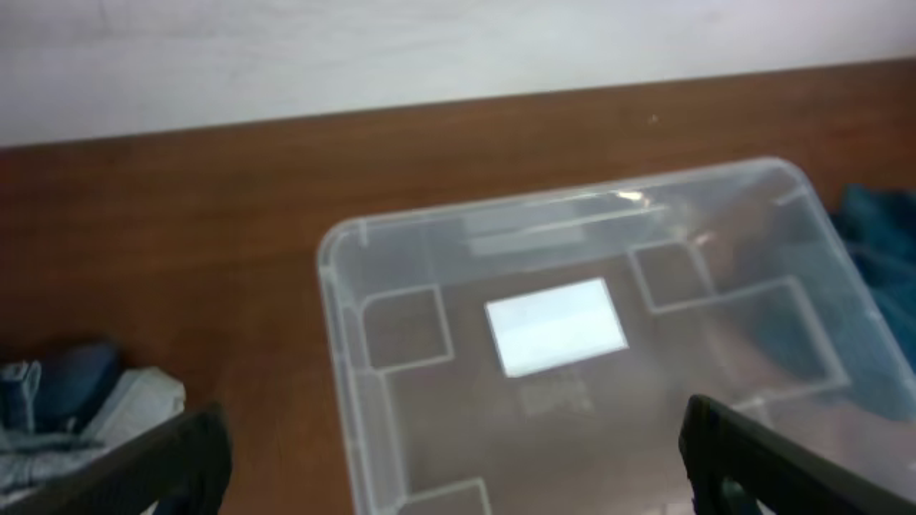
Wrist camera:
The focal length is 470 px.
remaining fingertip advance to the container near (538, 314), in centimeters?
31.0
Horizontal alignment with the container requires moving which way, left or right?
right
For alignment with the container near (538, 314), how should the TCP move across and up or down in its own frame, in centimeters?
right 7.6 and down 17.4
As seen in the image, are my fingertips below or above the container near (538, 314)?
below
